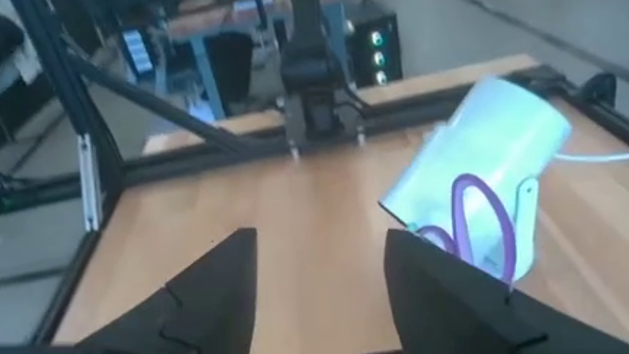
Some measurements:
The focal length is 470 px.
Comparing the spot at pixel (567, 26) and the spot at pixel (302, 334), the more distant object is the spot at pixel (567, 26).
Comparing the spot at pixel (548, 319) and the spot at pixel (82, 5), the more distant object is the spot at pixel (82, 5).
Comparing the spot at pixel (346, 36) and the spot at pixel (310, 253), the more distant object is the spot at pixel (346, 36).
In the real scene, the spot at pixel (310, 253) and the spot at pixel (82, 5) are separated by 1.903 metres, point to point.
By my estimate, the spot at pixel (207, 238) is 0.611 metres from the camera.
Straight-line distance, the spot at pixel (567, 26) to the spot at pixel (302, 334): 3.092 metres.
